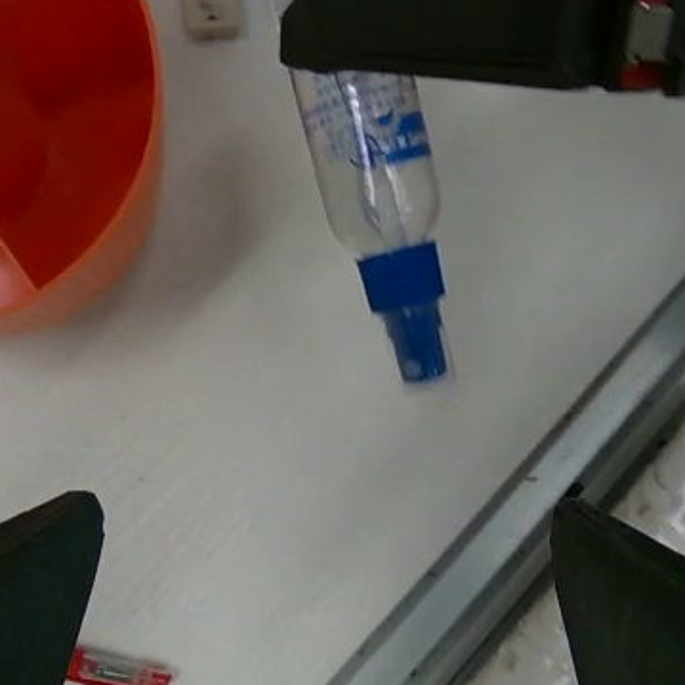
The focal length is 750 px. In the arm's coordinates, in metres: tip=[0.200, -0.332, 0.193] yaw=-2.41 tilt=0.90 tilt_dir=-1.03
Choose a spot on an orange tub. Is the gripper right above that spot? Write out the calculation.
Orange tub: pixel (33, 166)
Going straight down, the gripper lands at: (242, 462)
Error right in the image ≈ -0.076 m
Error up in the image ≈ 0.105 m
Image right, in the arm's axes = (cos(yaw), sin(yaw)) = (cos(-2.41), sin(-2.41)) = (-0.744, -0.668)
Image up, in the arm's axes = (-sin(yaw), cos(yaw)) = (0.668, -0.744)
Move = error right × image right + error up × image up = -0.076 × (-0.744, -0.668) + 0.105 × (0.668, -0.744) = (0.127, -0.027) m
Target = tip + move = (0.200, -0.332) + (0.127, -0.027) = (0.327, -0.359) m
Distance to move = √(0.127² + (-0.027)²) = 0.130 m
Lined up (within 0.02 m)? 0.130 ≥ 0.02, so no
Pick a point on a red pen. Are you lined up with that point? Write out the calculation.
Red pen: pixel (119, 668)
Going straight down, the gripper lands at: (242, 462)
Error right in the image ≈ -0.051 m
Error up in the image ≈ -0.085 m
Image right, in the arm's axes = (cos(yaw), sin(yaw)) = (cos(-2.41), sin(-2.41)) = (-0.744, -0.668)
Image up, in the arm's axes = (-sin(yaw), cos(yaw)) = (0.668, -0.744)
Move = error right × image right + error up × image up = -0.051 × (-0.744, -0.668) + (-0.085) × (0.668, -0.744) = (-0.019, 0.097) m
Target = tip + move = (0.200, -0.332) + (-0.019, 0.097) = (0.181, -0.235) m
Distance to move = √((-0.019)² + 0.097²) = 0.099 m
Lined up (within 0.02 m)? 0.099 ≥ 0.02, so no
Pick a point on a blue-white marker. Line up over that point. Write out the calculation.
Blue-white marker: pixel (367, 140)
Going straight down, the gripper lands at: (242, 462)
Error right in the image ≈ 0.019 m
Error up in the image ≈ 0.090 m
Image right, in the arm's axes = (cos(yaw), sin(yaw)) = (cos(-2.41), sin(-2.41)) = (-0.744, -0.668)
Image up, in the arm's axes = (-sin(yaw), cos(yaw)) = (0.668, -0.744)
Move = error right × image right + error up × image up = 0.019 × (-0.744, -0.668) + 0.090 × (0.668, -0.744) = (0.046, -0.080) m
Target = tip + move = (0.200, -0.332) + (0.046, -0.080) = (0.246, -0.412) m
Distance to move = √(0.046² + (-0.080)²) = 0.092 m
Lined up already (within 0.02 m)? 0.092 ≥ 0.02, so no
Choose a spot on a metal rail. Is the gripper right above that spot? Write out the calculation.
Metal rail: pixel (527, 497)
Going straight down, the gripper lands at: (242, 462)
Error right in the image ≈ 0.131 m
Error up in the image ≈ -0.017 m
Image right, in the arm's axes = (cos(yaw), sin(yaw)) = (cos(-2.41), sin(-2.41)) = (-0.744, -0.668)
Image up, in the arm's axes = (-sin(yaw), cos(yaw)) = (0.668, -0.744)
Move = error right × image right + error up × image up = 0.131 × (-0.744, -0.668) + (-0.017) × (0.668, -0.744) = (-0.109, -0.075) m
Target = tip + move = (0.200, -0.332) + (-0.109, -0.075) = (0.091, -0.407) m
Distance to move = √((-0.109)² + (-0.075)²) = 0.132 m
Lined up (within 0.02 m)? 0.132 ≥ 0.02, so no
